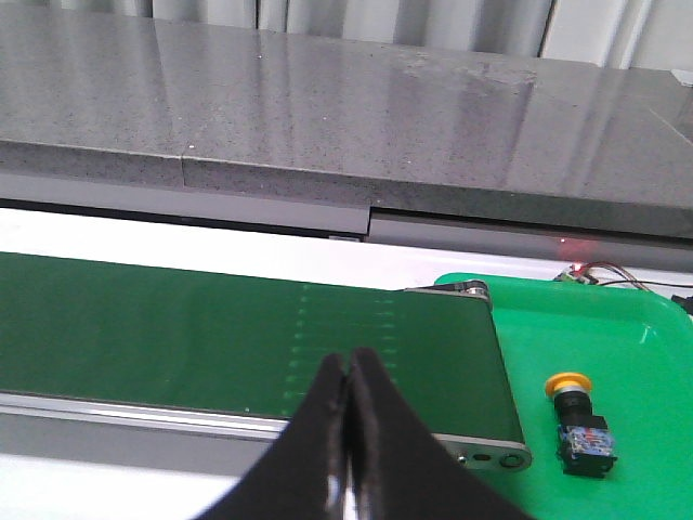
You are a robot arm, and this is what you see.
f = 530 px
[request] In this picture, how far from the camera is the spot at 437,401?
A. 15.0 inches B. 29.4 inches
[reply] A. 15.0 inches
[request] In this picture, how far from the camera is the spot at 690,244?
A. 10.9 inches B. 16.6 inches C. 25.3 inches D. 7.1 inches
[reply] C. 25.3 inches
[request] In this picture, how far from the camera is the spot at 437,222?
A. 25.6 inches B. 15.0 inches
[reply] A. 25.6 inches
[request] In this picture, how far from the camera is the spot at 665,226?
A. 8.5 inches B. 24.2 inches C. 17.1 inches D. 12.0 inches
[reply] B. 24.2 inches
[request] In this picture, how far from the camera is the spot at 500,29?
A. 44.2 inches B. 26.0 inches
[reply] A. 44.2 inches
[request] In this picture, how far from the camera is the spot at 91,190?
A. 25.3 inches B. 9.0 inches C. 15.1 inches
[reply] A. 25.3 inches
